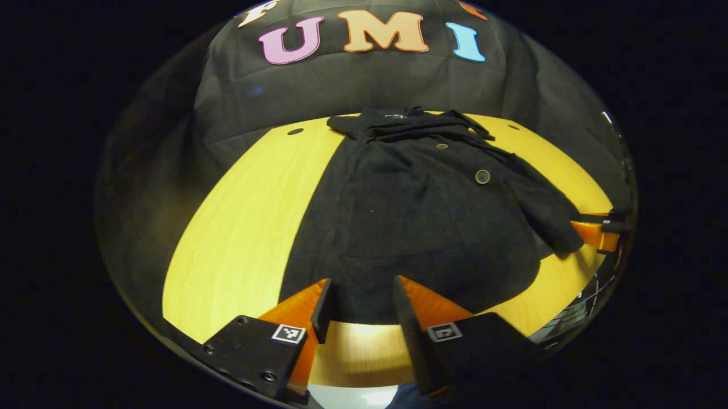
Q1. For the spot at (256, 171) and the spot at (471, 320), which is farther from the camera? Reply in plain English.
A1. Of the spot at (256, 171) and the spot at (471, 320), the more remote from the camera is the spot at (256, 171).

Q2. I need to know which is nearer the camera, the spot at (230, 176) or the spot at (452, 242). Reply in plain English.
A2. Depth-wise, of the spot at (230, 176) and the spot at (452, 242), the nearer is the spot at (452, 242).

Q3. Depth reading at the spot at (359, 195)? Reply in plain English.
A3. From where the picture was taken, the spot at (359, 195) is about 22.0 cm away.

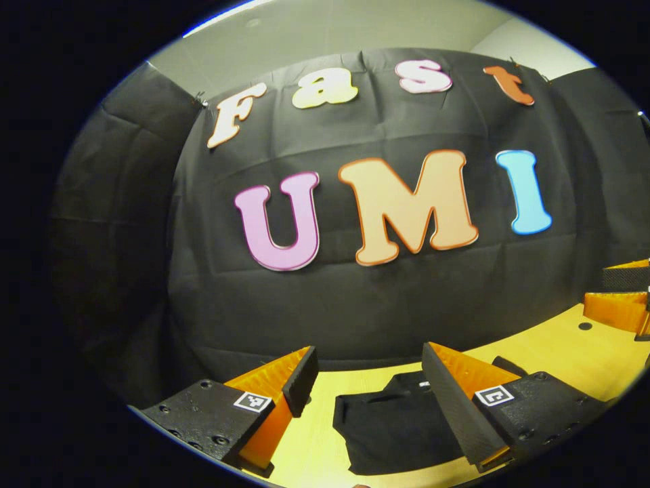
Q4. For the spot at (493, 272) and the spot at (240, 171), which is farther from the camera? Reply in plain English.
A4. Of the spot at (493, 272) and the spot at (240, 171), the more remote from the camera is the spot at (240, 171).

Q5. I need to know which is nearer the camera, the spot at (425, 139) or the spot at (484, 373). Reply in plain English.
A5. Depth-wise, of the spot at (425, 139) and the spot at (484, 373), the nearer is the spot at (484, 373).

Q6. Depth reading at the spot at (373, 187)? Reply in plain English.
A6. From where the picture was taken, the spot at (373, 187) is about 51.5 cm away.

